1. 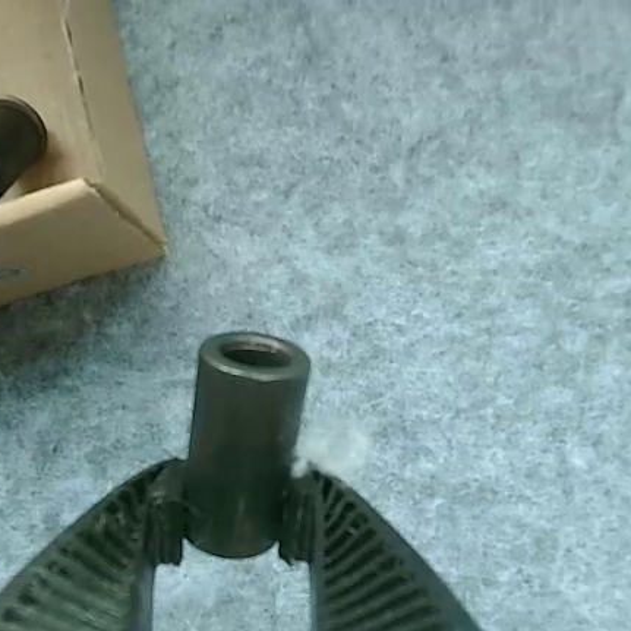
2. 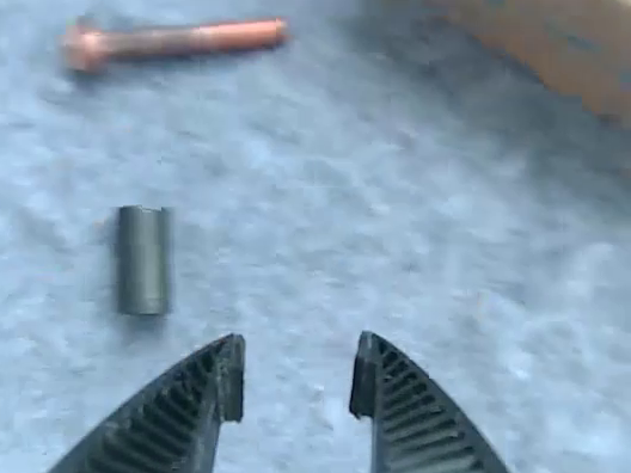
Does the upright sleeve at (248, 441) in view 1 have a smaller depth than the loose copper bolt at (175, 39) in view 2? Yes.
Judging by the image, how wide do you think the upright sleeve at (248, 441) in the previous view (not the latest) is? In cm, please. 1.9cm.
